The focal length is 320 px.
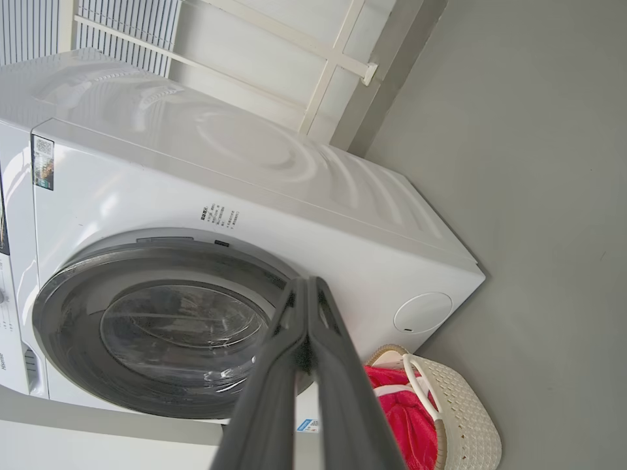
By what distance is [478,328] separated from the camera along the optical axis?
21.86 inches

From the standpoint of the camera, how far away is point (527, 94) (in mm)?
586

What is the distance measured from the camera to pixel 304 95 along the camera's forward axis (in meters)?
1.198

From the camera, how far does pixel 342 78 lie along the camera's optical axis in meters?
1.186

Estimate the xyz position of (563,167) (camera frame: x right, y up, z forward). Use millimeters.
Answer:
(373, 101, 491)

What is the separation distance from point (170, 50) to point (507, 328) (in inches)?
47.41

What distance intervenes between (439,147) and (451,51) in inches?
11.03

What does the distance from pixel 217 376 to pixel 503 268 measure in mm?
573

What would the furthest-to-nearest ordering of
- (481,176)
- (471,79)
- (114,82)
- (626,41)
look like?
(471,79), (481,176), (114,82), (626,41)

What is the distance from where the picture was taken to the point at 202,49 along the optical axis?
1071 millimetres

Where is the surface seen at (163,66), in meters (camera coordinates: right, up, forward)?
(-0.511, 0.577, 1.055)

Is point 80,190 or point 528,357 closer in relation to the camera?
point 80,190

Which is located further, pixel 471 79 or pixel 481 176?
pixel 471 79

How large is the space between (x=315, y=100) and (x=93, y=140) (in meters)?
0.887

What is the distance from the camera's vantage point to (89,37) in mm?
967

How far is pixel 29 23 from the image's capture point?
36.30 inches

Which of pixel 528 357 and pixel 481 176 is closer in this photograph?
pixel 528 357

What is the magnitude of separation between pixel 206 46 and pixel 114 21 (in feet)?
0.943

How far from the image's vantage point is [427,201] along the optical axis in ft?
2.568

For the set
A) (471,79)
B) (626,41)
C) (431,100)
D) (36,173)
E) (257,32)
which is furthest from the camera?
(257,32)

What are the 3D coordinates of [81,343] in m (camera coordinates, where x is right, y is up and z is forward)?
(-0.388, -0.182, 0.509)

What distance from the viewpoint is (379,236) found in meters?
0.502

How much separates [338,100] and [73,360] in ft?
3.727
